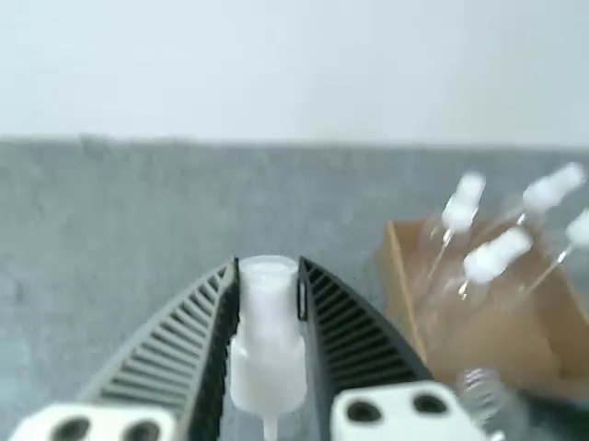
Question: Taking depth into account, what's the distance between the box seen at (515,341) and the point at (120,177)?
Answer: 0.525 m

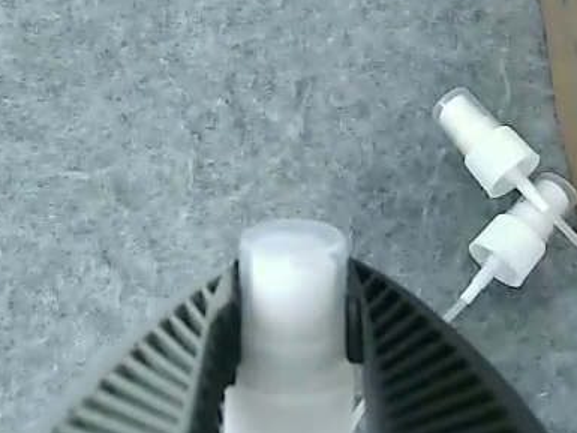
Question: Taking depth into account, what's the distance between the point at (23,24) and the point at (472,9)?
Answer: 0.191 m

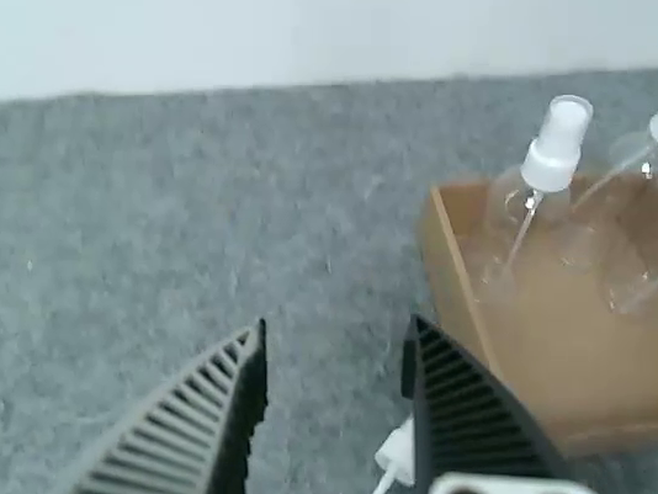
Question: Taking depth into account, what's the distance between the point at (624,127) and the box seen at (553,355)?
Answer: 0.192 m

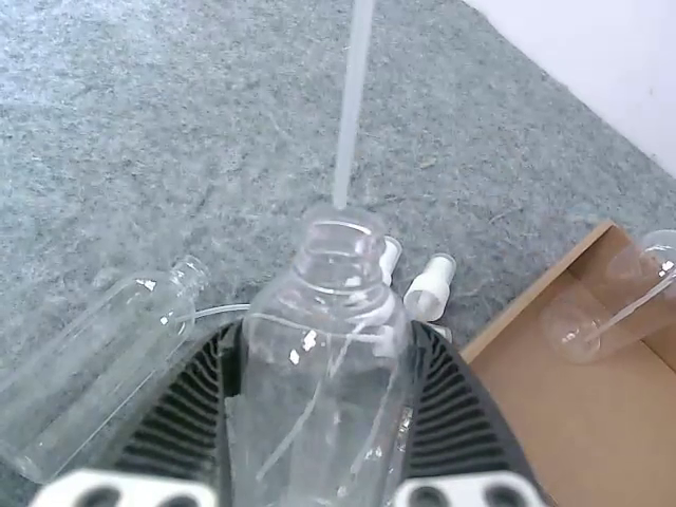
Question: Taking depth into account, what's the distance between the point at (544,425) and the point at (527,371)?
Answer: 0.033 m

